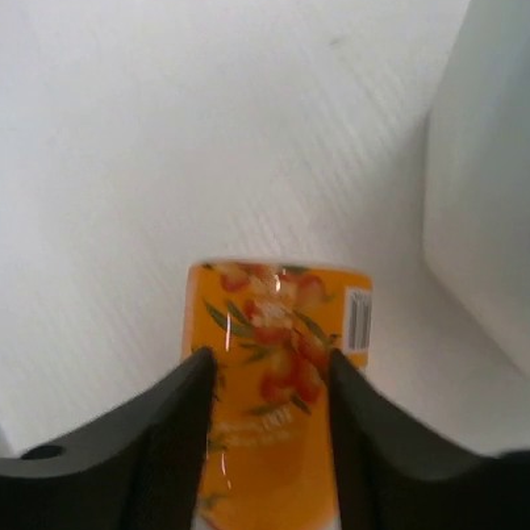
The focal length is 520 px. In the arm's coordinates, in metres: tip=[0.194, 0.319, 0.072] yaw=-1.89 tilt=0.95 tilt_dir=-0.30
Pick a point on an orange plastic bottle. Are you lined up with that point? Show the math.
Orange plastic bottle: pixel (271, 413)
Spot straight below the gripper: (269, 361)
Error right in the image ≈ 0.002 m
Error up in the image ≈ -0.014 m
Image right, in the arm's axes = (cos(yaw), sin(yaw)) = (cos(-1.89), sin(-1.89)) = (-0.314, -0.949)
Image up, in the arm's axes = (-sin(yaw), cos(yaw)) = (0.949, -0.314)
Move = error right · image right + error up · image up = 0.002 · (-0.314, -0.949) + (-0.014) · (0.949, -0.314) = (-0.014, 0.002) m
New position = tip + move = (0.194, 0.319) + (-0.014, 0.002) = (0.180, 0.321) m
Distance to move = √((-0.014)² + 0.002²) = 0.014 m
Lined up (within 0.02 m)? 0.014 < 0.02, so yes
